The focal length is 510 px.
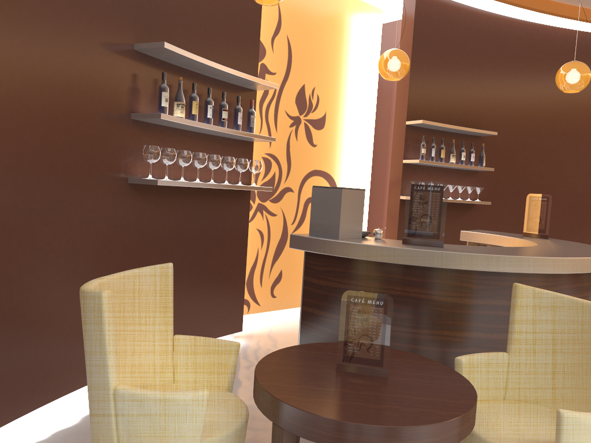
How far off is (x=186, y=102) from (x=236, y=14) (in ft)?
3.13

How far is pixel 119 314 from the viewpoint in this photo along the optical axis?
87.4 inches

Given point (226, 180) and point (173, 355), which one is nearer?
point (173, 355)

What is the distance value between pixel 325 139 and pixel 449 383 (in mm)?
4450

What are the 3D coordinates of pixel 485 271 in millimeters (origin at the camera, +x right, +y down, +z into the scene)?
(1139, 299, 3065)

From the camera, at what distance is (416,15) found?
232 inches

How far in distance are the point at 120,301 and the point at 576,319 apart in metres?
2.07

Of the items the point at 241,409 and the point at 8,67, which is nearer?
the point at 241,409

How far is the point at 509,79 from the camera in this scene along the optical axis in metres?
6.67

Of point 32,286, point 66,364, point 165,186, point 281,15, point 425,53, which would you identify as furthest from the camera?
point 425,53

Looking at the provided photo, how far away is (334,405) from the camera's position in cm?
175

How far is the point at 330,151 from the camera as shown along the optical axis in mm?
6240

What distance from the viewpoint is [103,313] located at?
5.74ft

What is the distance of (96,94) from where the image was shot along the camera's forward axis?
3.06m

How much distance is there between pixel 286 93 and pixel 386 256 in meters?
3.14

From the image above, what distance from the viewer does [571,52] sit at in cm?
692

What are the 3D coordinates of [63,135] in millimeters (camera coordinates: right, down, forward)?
(-1292, -478, 2853)

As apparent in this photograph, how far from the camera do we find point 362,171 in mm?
6665

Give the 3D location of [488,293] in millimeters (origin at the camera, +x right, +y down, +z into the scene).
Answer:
(1159, 435, 3074)

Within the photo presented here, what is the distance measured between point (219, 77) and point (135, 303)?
2264 millimetres

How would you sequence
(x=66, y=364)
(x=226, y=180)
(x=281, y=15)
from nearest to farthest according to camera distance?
(x=66, y=364)
(x=226, y=180)
(x=281, y=15)

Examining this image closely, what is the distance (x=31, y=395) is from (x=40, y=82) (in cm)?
168
